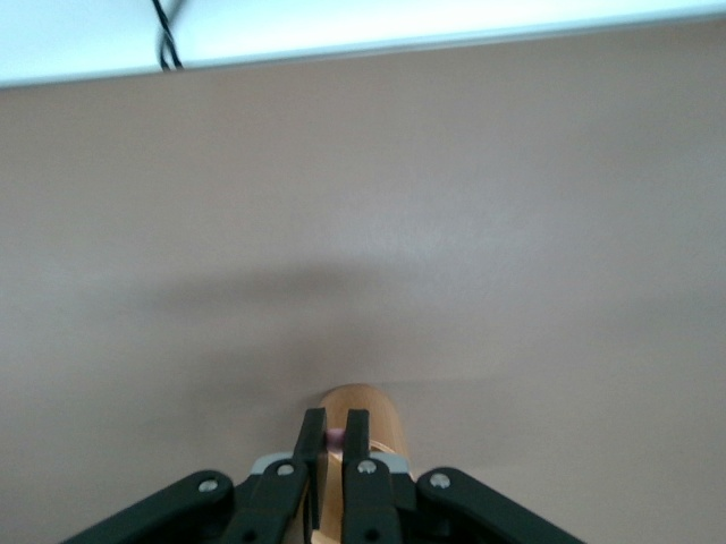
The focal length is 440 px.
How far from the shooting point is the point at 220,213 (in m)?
0.406

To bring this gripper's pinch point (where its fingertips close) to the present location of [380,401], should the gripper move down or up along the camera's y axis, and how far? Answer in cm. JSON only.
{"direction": "down", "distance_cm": 5.4}

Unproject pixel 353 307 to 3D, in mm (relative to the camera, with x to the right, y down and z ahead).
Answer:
(-12, 31, 406)

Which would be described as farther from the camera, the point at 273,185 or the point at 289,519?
the point at 273,185

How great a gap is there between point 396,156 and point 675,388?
13.32 inches

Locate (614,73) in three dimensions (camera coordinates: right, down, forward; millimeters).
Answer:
(230, -186, 403)

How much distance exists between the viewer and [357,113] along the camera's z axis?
404 mm

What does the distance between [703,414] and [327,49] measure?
490 millimetres

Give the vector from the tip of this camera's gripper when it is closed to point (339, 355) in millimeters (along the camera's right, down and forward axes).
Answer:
(-13, 16, 243)

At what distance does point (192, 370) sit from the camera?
1.336 feet

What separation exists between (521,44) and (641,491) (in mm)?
432

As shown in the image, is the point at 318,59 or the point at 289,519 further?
the point at 318,59

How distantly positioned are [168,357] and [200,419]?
0.065 metres

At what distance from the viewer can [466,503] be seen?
0.099 meters

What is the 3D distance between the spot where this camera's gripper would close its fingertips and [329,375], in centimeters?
24.7

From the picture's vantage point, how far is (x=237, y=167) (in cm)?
40.5

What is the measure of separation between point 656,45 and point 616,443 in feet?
1.221

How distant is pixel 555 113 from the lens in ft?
1.324

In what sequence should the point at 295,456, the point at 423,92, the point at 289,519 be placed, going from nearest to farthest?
the point at 289,519
the point at 295,456
the point at 423,92

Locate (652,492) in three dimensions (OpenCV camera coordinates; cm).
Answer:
(26.9, 20.5, 40.7)

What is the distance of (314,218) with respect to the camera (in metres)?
0.406

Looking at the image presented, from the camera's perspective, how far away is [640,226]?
40.5 cm

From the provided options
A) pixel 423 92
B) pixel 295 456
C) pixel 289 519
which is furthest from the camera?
pixel 423 92

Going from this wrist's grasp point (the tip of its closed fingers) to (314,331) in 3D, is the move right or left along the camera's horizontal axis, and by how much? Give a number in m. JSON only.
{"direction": "left", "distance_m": 0.036}

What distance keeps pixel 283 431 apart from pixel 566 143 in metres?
0.375

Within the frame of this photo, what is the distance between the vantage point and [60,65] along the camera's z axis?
0.406 meters
